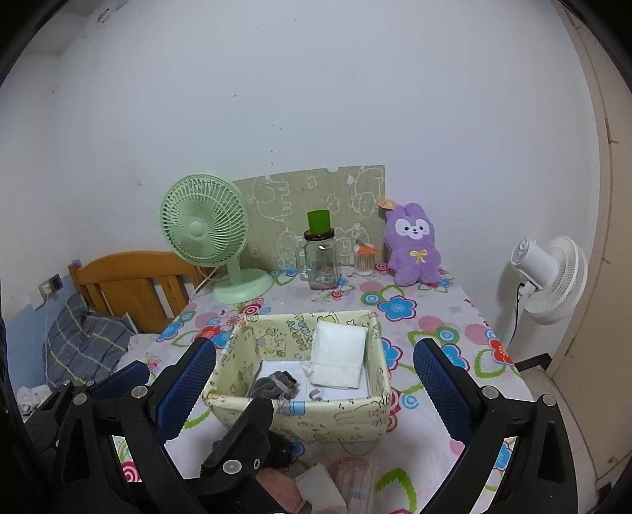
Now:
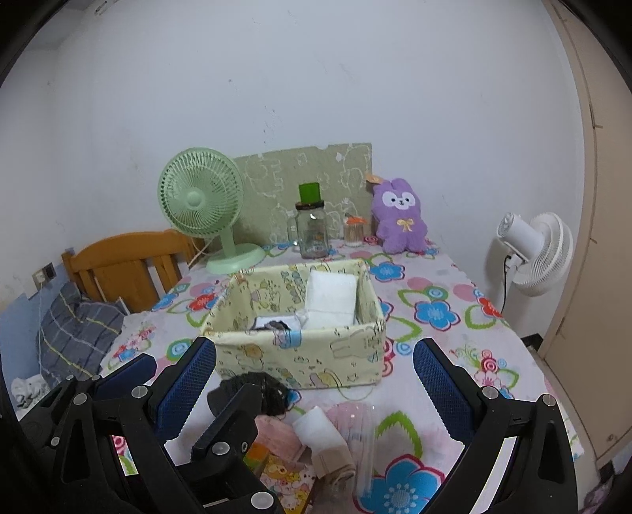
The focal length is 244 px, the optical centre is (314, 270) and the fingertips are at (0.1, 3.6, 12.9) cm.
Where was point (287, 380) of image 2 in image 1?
[291, 436]
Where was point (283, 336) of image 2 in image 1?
[286, 407]
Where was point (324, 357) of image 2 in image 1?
[328, 424]
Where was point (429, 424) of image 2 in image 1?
[427, 482]
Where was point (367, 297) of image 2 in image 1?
[375, 360]
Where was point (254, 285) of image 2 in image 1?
[260, 332]
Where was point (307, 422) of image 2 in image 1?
[309, 480]
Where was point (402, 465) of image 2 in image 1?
out of view
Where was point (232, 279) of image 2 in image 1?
[237, 326]
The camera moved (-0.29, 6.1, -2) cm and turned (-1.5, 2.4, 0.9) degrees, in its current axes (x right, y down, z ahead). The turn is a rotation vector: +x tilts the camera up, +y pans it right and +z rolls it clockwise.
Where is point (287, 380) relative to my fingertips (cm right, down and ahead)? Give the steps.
In image 1: (291, 436)
Lens distortion: too large to triangulate
Estimated depth ≈ 25.7 cm
Right of the camera ≈ -3.0 cm
Down from the camera ≈ 12.5 cm
Offset = (right, down, depth) - fingertips = (-3.0, 12.5, 25.7) - (0.1, 3.6, 12.9) = (-3.1, 8.9, 12.8) cm
Between the fingers? no
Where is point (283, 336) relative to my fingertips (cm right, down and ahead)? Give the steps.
In image 1: (286, 407)
Lens distortion: too large to triangulate
Estimated depth ≈ 22.3 cm
Right of the camera ≈ -2.9 cm
Down from the camera ≈ 6.2 cm
Offset = (right, down, depth) - fingertips = (-2.9, 6.2, 22.3) - (0.1, 3.6, 12.9) = (-3.0, 2.6, 9.4) cm
Between the fingers? no
